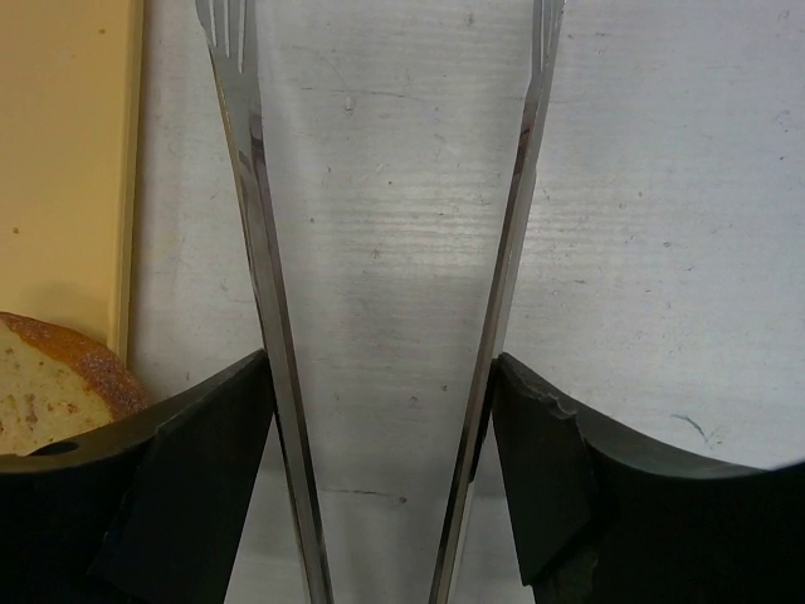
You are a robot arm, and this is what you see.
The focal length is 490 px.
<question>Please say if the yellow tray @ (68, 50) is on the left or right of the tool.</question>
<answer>left</answer>
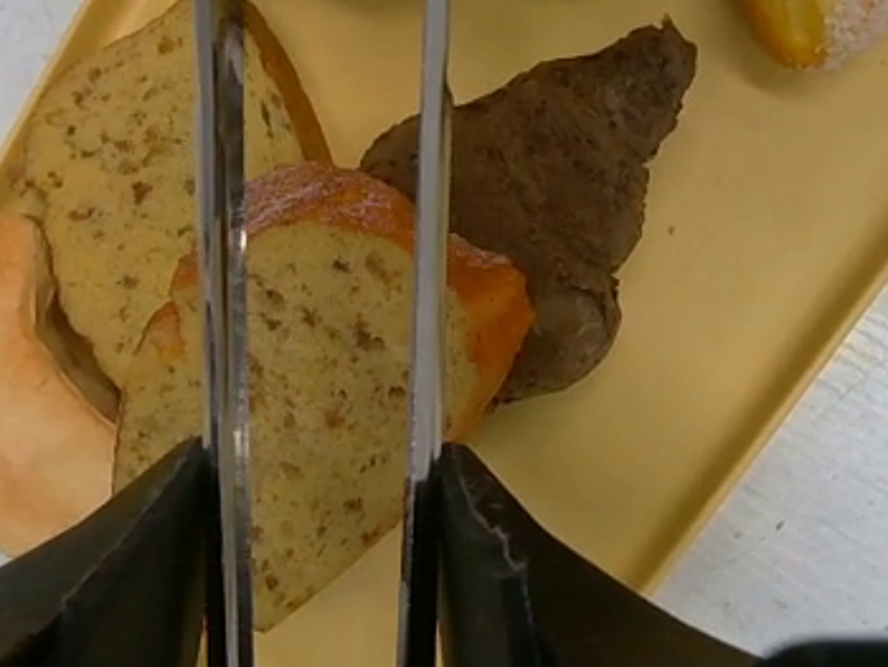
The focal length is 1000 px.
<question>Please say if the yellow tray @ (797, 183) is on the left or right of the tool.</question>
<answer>right</answer>
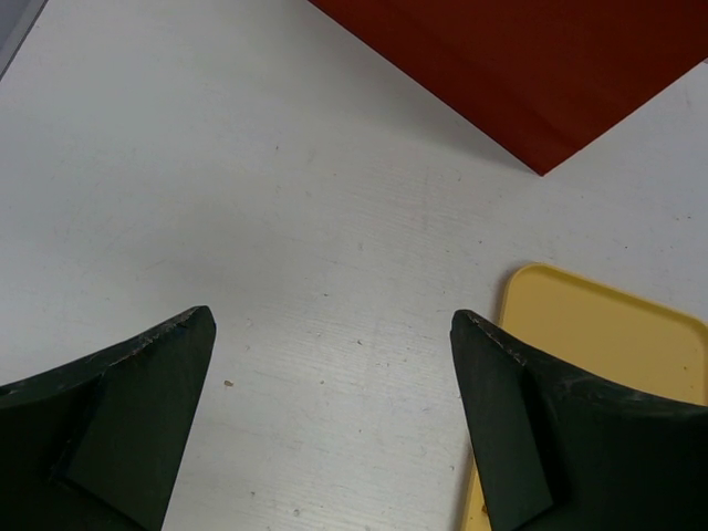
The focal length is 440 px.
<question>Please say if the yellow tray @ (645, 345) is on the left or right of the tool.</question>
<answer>right</answer>
